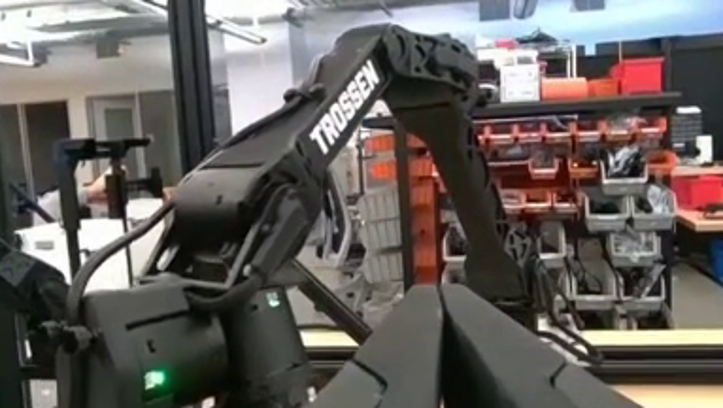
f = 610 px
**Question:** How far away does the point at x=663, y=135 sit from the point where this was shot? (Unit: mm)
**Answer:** 2104

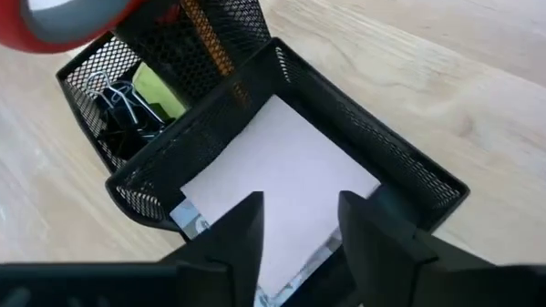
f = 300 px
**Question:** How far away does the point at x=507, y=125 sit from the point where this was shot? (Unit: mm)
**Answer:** 152

